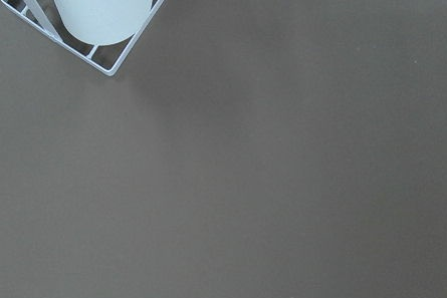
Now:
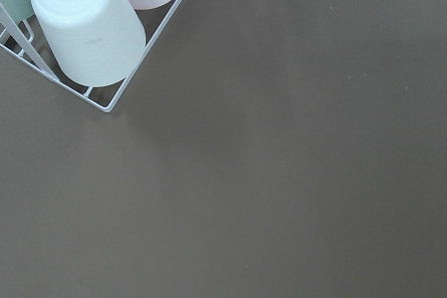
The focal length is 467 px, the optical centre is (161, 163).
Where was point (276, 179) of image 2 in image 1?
[280, 148]
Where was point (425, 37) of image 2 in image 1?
[438, 9]
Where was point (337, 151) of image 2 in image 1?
[342, 122]
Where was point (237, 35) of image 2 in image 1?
[246, 0]
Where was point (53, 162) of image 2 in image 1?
[54, 123]
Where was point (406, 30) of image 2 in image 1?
[419, 1]
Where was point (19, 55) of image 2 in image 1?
[22, 13]
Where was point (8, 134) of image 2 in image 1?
[9, 94]
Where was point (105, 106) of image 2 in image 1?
[109, 69]
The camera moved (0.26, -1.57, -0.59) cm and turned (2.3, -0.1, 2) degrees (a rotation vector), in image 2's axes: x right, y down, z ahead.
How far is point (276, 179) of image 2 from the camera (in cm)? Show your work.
In image 1: (280, 148)
Lens distortion: small
Corrected for the turn = (280, 148) rotated by (-2.3, 0.1, -2) degrees = (281, 163)
Disparity in y = 163 - 179 = -16 px
Pixels from centre = 163 - 163 = 0 px
Depth = (focal length * move down - pixels from centre * move ahead) / disparity = (467 * (-1.57) - 0 * (-0.59)) / (-16) = (-733.19 - 0) / (-16) = -733.19 / (-16) = 45.8 cm
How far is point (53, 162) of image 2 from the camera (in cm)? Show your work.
In image 1: (54, 123)
Lens distortion: small
Corrected for the turn = (54, 123) rotated by (-2.3, 0.1, -2) degrees = (54, 146)
Disparity in y = 146 - 162 = -16 px
Pixels from centre = 146 - 163 = -17 px
Depth = (focal length * move down - pixels from centre * move ahead) / disparity = (467 * (-1.57) - (-17) * (-0.59)) / (-16) = (-733.19 - 10.03) / (-16) = -743.22 / (-16) = 46.5 cm
